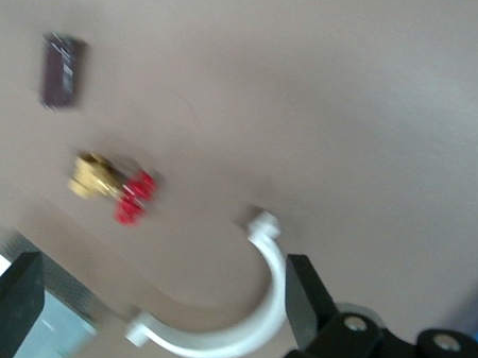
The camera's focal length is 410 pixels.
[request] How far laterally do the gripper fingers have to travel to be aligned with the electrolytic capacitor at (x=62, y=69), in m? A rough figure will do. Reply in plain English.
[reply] Measured left/right from the fingertips, the electrolytic capacitor at (x=62, y=69) sits 0.10 m to the left.
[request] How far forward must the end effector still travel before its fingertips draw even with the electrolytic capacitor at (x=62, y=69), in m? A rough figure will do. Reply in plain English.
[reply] The along-axis distance from the fingertips to the electrolytic capacitor at (x=62, y=69) works out to 0.20 m.
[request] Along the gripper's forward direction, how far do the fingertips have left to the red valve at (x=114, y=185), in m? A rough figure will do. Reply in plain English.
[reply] To be level with the red valve at (x=114, y=185), the gripper must still advance 0.21 m.
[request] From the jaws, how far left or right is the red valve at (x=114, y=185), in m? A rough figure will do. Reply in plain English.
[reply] The side-to-side move that centers the gripper on the red valve at (x=114, y=185) is 0.06 m to the left.
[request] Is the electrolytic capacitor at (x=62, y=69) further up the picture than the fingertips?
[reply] Yes.
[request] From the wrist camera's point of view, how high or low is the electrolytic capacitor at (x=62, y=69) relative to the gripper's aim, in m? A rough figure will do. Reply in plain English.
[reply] In the gripper's frame, the electrolytic capacitor at (x=62, y=69) sits relative to its pointing line, up or down, at 0.09 m up.
